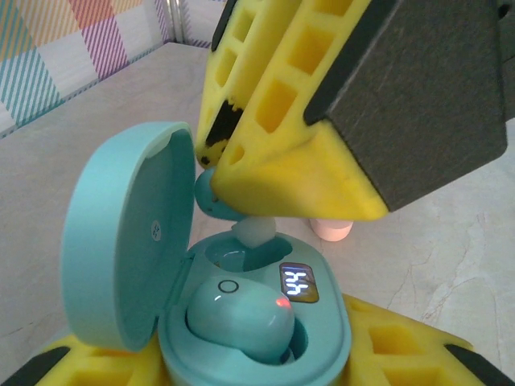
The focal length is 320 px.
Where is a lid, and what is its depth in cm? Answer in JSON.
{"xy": [143, 157], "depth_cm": 5.5}
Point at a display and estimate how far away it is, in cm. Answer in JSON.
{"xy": [298, 277], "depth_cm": 7.7}
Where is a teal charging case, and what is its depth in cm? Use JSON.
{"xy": [109, 269], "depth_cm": 4.4}
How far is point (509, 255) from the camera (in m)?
0.303
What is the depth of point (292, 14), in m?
0.077
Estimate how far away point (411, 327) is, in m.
0.067
